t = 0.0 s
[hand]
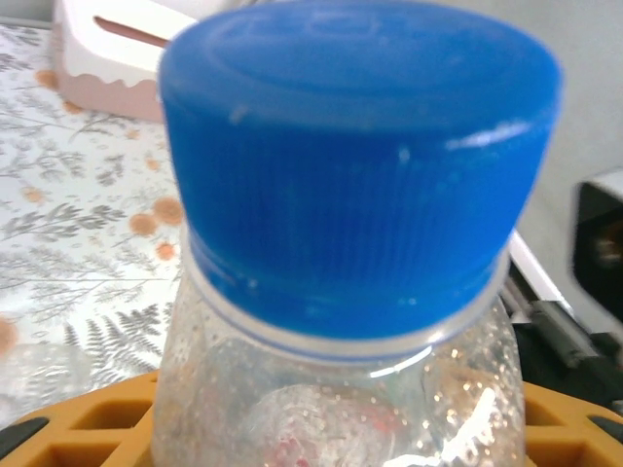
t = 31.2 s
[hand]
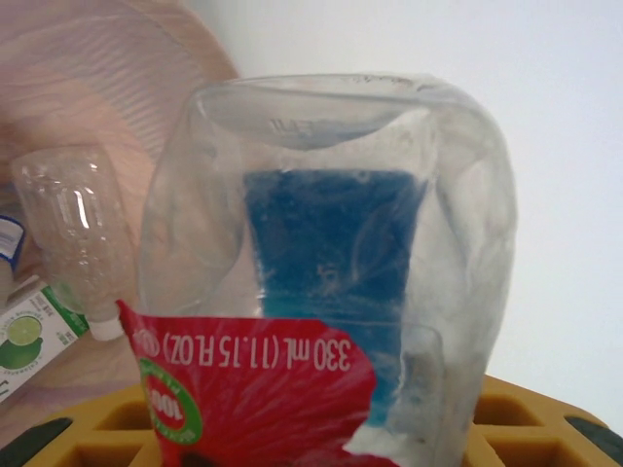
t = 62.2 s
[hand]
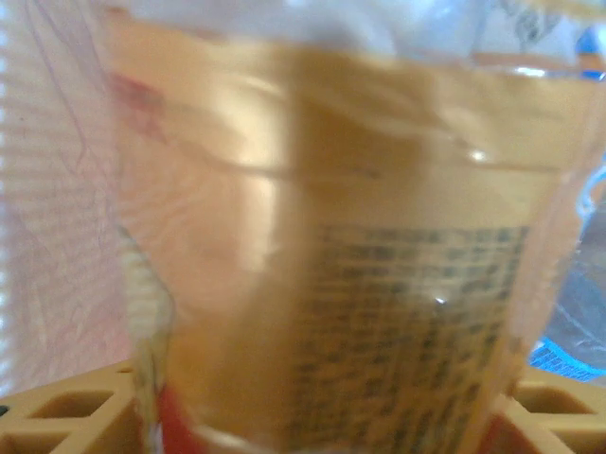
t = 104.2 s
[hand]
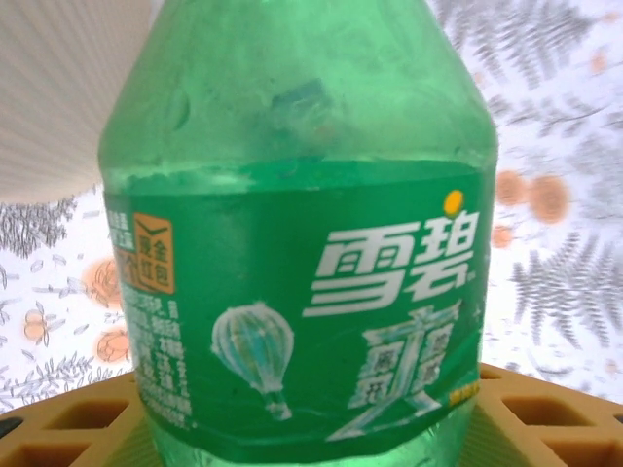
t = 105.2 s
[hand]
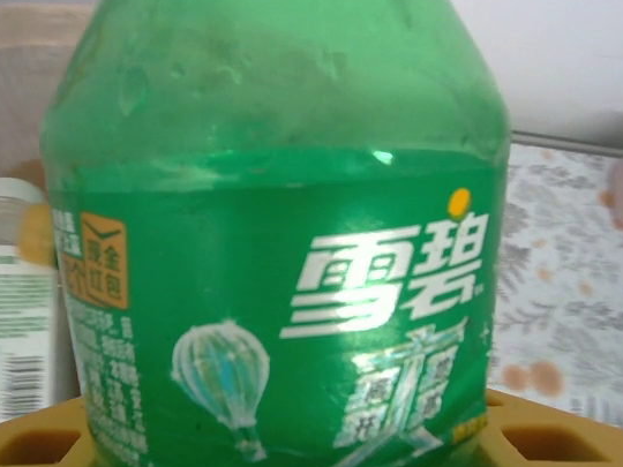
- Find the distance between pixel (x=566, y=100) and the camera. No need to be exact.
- Around 27 inches
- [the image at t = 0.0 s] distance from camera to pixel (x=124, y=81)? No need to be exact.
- Around 17 inches
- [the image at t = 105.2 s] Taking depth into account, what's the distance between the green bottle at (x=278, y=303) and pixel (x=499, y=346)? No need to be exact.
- Around 22 inches
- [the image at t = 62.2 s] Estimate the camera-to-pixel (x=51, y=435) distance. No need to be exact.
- Around 2 inches
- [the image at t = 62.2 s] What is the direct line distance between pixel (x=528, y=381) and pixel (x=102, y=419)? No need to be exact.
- Around 3 inches
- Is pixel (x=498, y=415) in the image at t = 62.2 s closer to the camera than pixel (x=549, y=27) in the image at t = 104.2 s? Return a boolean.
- True
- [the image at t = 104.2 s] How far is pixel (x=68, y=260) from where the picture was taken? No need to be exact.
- Around 9 inches
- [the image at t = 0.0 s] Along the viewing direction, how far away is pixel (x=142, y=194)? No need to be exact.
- Around 18 inches
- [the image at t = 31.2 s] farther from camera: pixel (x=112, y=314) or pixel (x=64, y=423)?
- Pixel (x=112, y=314)
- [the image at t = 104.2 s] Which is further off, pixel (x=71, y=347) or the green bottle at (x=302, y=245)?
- Pixel (x=71, y=347)
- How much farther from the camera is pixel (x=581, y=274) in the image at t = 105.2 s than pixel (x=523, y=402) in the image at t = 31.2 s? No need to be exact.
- 21 inches
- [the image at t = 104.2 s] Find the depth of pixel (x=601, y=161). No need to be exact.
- Around 13 inches
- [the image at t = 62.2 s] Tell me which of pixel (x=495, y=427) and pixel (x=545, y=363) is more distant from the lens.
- Pixel (x=545, y=363)
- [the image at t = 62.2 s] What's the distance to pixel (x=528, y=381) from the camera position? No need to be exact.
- Around 3 inches
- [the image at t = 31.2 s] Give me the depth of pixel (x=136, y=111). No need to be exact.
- Around 11 inches
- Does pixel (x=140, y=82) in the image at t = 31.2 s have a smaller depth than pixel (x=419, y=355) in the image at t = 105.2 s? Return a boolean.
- False
